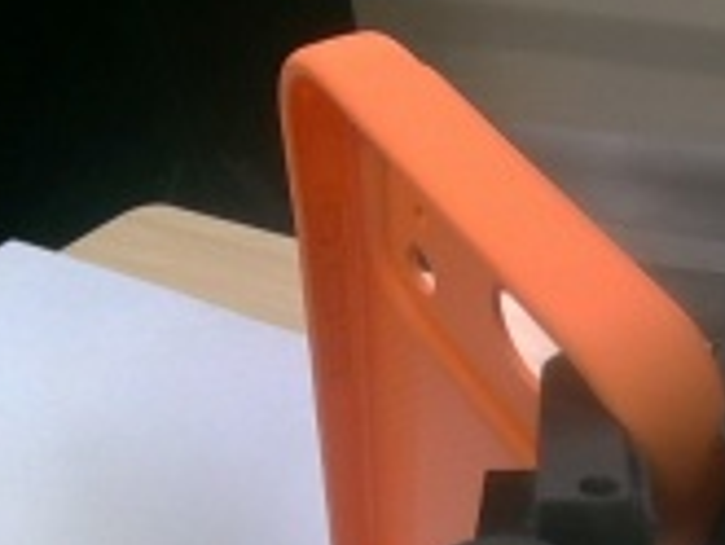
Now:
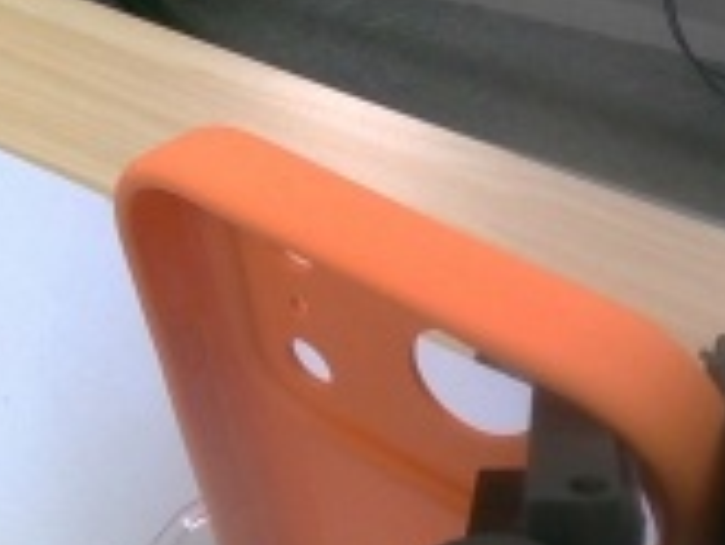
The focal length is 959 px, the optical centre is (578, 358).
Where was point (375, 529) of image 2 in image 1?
out of view
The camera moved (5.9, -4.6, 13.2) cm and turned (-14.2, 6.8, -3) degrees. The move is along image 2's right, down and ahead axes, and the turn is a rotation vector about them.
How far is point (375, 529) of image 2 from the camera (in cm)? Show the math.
Match in image 1: out of view, so can't triangulate
Depth ≈ 13.1 cm
